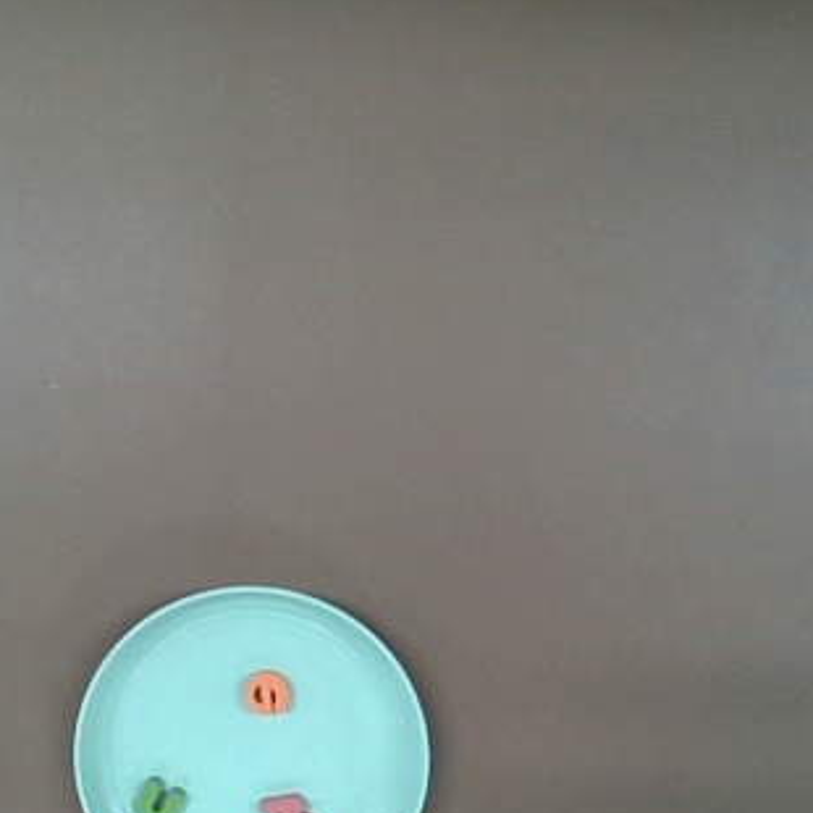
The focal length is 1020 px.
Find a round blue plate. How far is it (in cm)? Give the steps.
Pixel: (182, 764)
Edge pixels: (77, 757), (428, 757)
Size in the image = 428 - 77 = 351 px
Actual size ≈ 19.8 cm
Distance from the camera = focal length · actual size / size in the image = 1020 · 19.8 / 351 = 57.5 cm
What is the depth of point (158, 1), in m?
0.537
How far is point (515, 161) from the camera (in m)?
0.541
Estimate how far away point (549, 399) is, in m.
0.557
